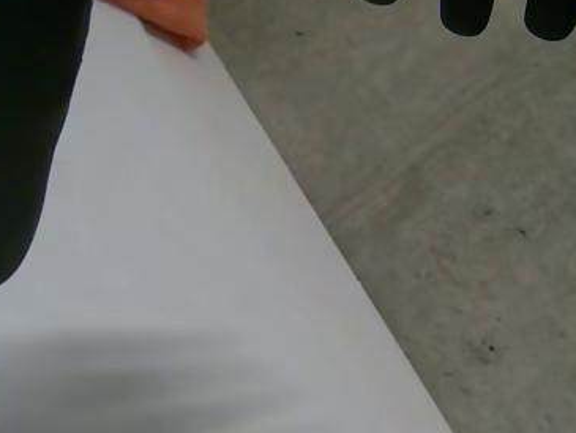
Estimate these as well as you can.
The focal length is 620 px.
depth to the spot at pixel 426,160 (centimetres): 64.5
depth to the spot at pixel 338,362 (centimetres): 46.8
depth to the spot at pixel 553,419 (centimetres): 54.5
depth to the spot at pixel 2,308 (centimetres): 25.9
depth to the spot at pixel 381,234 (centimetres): 65.7
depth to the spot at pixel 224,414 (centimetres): 31.5
